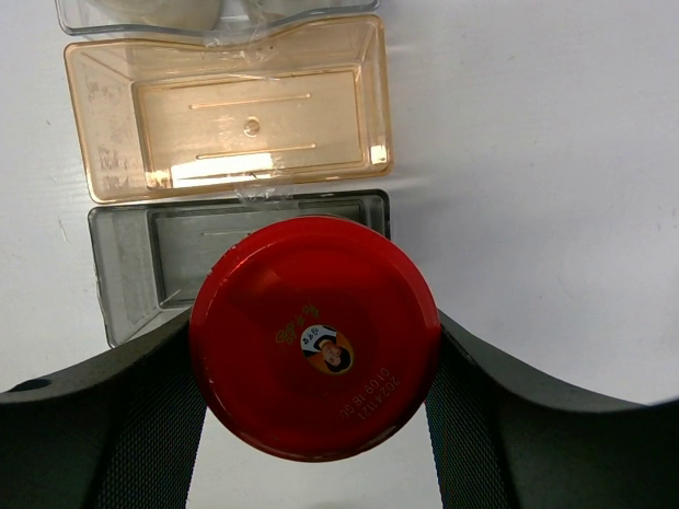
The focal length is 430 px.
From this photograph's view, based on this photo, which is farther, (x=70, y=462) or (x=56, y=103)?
(x=56, y=103)

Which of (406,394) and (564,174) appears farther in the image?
(564,174)

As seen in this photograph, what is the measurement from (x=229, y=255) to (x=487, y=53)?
24.3 cm

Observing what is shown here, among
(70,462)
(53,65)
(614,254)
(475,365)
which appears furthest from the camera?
(614,254)

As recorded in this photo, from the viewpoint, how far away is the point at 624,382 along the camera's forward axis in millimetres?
314

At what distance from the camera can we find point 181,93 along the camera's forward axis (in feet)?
0.890

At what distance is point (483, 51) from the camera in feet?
0.894

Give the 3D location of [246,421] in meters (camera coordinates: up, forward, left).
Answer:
(-0.042, 0.107, 0.023)

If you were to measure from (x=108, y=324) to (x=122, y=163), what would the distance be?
0.095 metres

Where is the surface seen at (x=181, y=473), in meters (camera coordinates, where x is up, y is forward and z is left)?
(-0.058, 0.112, 0.042)

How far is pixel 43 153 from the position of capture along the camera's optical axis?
0.275m

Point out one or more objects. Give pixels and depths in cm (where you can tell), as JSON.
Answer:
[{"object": "smoke-grey tray", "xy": [139, 269], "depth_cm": 26.3}, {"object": "red-capped condiment bottle", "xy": [314, 335], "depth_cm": 10.7}, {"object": "clear tray", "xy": [205, 7]}, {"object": "amber tray", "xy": [221, 122], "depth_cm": 27.6}]

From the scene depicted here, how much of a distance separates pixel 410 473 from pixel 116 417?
293 mm

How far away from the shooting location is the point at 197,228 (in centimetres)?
28.4

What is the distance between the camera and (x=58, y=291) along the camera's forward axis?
0.290 meters

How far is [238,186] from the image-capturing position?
28.2 cm

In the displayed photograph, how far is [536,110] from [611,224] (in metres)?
0.096

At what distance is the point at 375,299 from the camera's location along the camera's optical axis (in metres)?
0.107
